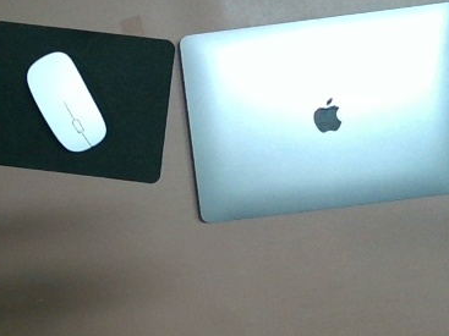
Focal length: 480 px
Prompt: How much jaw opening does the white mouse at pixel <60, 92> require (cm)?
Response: 5.6 centimetres.

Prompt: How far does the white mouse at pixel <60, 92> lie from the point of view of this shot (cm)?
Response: 51.0 centimetres.

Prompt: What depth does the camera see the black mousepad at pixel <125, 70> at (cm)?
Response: 52.9 centimetres.

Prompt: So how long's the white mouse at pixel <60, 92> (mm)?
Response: 111 millimetres.

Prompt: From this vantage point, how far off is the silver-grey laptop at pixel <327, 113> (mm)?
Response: 525 millimetres.

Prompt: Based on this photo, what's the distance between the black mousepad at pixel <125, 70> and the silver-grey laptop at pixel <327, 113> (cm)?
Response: 22.9 centimetres.

